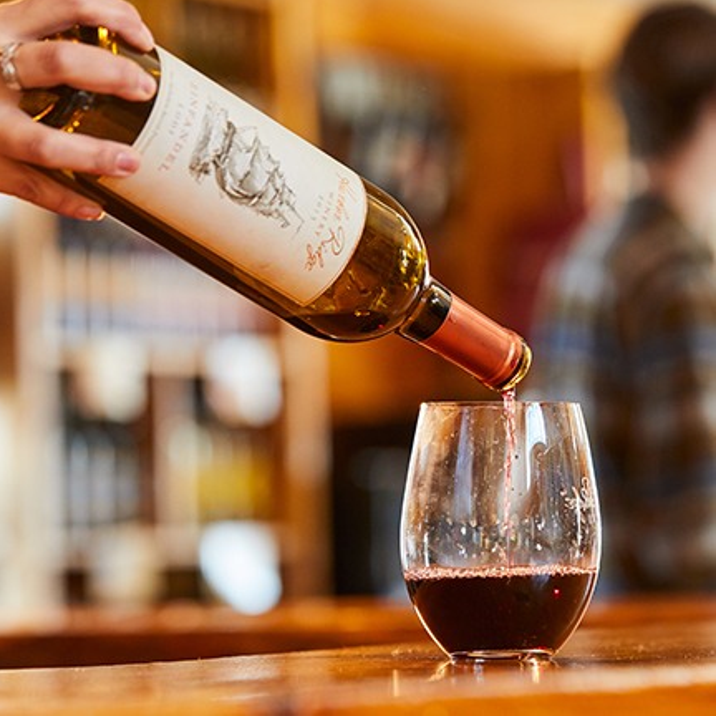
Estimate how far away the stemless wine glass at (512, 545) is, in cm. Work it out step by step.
Edges: (504, 400), (503, 659)
True span: about 11.2 cm
Apparent span = sqrt((504 - 503)^2 + (659 - 400)^2) = 259 px
Focal length: about 2880 px
Distance = focal length * true span / apparent span = 2880 * 11.2 / 259 = 124.5 cm
